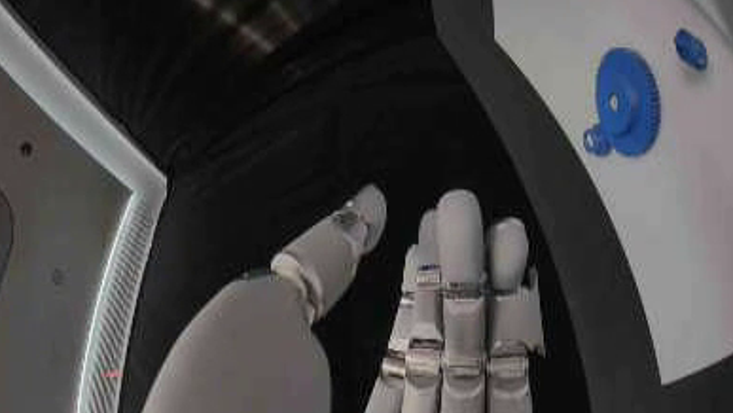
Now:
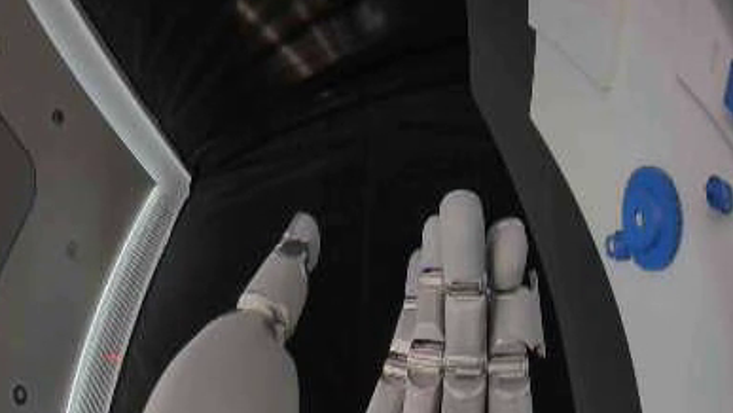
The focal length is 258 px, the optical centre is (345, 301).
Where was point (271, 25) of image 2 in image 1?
[228, 8]
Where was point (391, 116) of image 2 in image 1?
[359, 76]
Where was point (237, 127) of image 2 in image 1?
[207, 118]
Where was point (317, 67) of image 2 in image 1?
[279, 41]
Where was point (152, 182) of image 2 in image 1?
[128, 192]
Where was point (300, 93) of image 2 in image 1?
[265, 71]
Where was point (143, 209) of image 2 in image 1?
[122, 221]
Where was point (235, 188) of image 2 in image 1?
[212, 179]
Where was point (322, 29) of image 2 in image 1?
[281, 1]
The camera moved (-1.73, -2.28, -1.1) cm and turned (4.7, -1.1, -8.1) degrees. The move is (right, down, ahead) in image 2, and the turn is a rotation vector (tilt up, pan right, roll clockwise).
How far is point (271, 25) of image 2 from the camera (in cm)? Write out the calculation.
Match in image 1: (228, 8)
Lens distortion: too large to triangulate
Depth ≈ 86.8 cm
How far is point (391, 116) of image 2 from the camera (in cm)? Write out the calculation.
Match in image 1: (359, 76)
Lens distortion: too large to triangulate
Depth ≈ 102.7 cm
